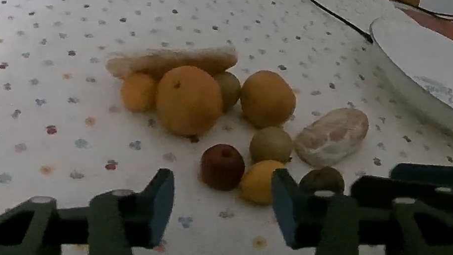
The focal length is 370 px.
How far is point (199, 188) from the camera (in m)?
0.197
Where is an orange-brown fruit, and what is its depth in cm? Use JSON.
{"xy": [138, 88], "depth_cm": 22.7}
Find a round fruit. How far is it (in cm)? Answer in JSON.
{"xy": [188, 95], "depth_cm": 21.3}
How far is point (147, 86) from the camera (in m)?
0.228
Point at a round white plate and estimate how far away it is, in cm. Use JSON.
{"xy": [442, 79], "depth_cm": 38.3}
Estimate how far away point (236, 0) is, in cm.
42.4
